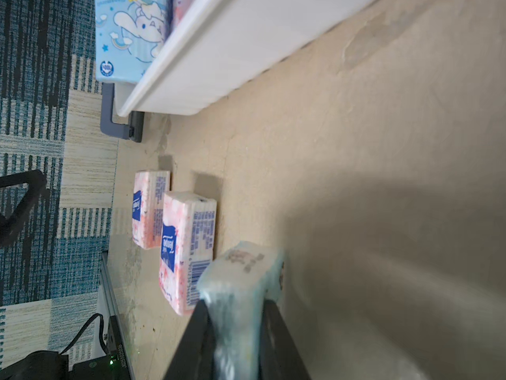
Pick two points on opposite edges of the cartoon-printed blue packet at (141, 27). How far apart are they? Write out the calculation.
True size ≈ 5.5 cm
Endpoints: (95, 27), (168, 27)
Apparent size = 168 − 95 = 73 px
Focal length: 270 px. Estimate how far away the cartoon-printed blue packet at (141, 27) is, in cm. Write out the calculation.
Distance from the camera = focal length × true size ÷ apparent size = 270 × 5.5 ÷ 73 = 20.3 cm
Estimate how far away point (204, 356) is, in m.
0.076
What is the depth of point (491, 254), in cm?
7.4
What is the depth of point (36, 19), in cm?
54.1
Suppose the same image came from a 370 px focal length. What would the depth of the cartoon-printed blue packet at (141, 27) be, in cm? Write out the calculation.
Distance from the camera = focal length × true size ÷ apparent size = 370 × 5.5 ÷ 73 = 27.9 cm
